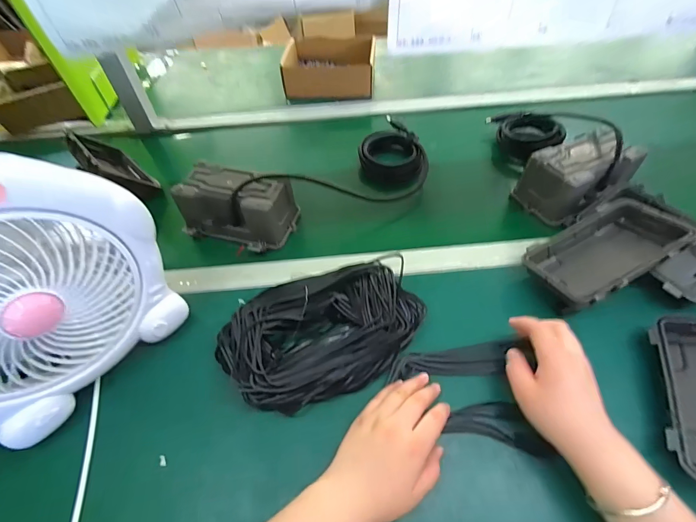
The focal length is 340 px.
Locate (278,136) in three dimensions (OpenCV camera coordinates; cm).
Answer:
(-17.0, -30.2, 83.5)

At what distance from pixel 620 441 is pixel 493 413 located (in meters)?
0.105

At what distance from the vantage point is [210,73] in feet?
3.029

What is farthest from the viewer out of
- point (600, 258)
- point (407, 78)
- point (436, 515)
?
point (407, 78)

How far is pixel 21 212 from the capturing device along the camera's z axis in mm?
277

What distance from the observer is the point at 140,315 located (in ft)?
1.296

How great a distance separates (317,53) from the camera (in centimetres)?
88.4

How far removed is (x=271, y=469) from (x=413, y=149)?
0.548 m

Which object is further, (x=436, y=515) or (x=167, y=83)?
(x=167, y=83)

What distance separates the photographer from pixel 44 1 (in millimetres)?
236

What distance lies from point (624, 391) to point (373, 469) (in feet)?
1.077

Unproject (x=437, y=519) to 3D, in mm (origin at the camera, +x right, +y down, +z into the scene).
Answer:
(82, 238, 317)

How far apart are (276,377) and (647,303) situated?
45.6 cm

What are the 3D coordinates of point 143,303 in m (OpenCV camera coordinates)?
(-0.234, 0.049, 0.394)

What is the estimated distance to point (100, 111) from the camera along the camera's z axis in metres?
0.741

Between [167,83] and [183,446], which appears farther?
[167,83]

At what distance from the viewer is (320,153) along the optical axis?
0.878 metres

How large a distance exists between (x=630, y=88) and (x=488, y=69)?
0.306 metres

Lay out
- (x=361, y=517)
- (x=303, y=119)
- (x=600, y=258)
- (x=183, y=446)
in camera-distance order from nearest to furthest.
(x=361, y=517)
(x=183, y=446)
(x=600, y=258)
(x=303, y=119)

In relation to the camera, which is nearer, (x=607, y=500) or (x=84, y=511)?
(x=607, y=500)

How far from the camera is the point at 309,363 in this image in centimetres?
37.4

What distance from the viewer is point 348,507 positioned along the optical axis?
0.939ft

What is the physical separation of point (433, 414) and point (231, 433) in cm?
21.5
